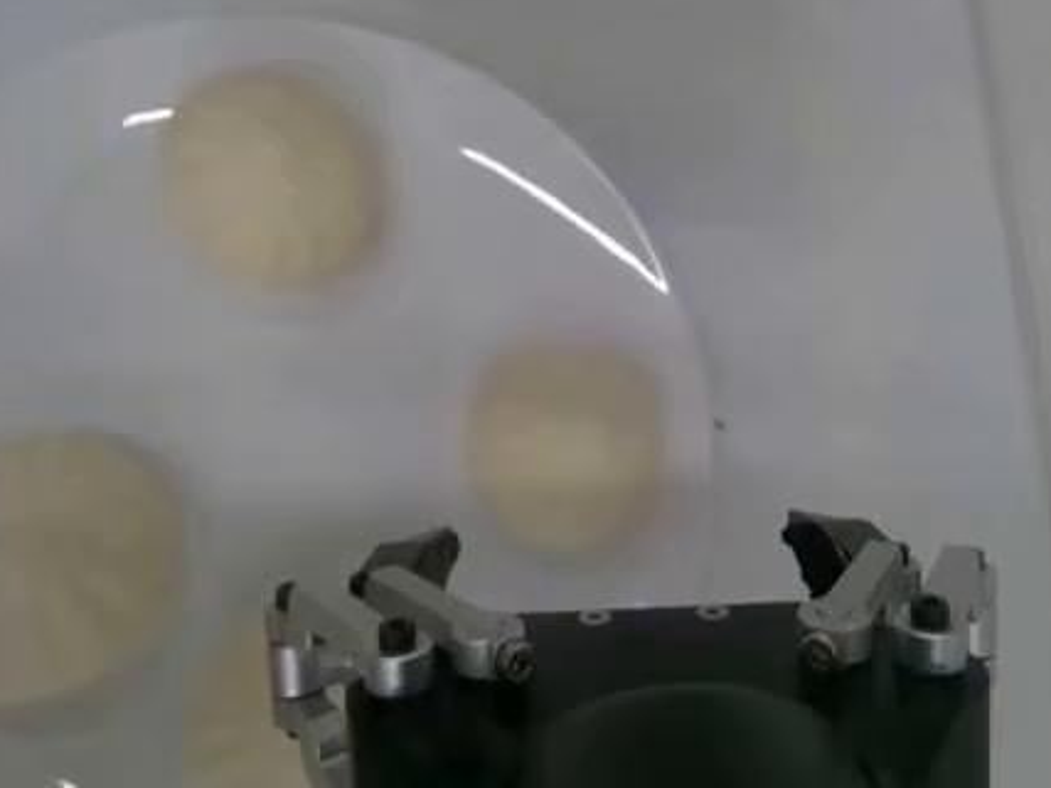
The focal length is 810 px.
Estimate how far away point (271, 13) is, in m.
0.346
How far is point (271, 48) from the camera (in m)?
0.317
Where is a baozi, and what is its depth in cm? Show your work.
Pixel: (567, 444)
Endpoints: (566, 343), (566, 557)
Apparent size = 557 - 343 = 214 px
True size ≈ 9.0 cm
Depth = focal length × true size / apparent size = 810 × 9.0 / 214 = 34.1 cm
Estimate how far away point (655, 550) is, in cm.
35.0
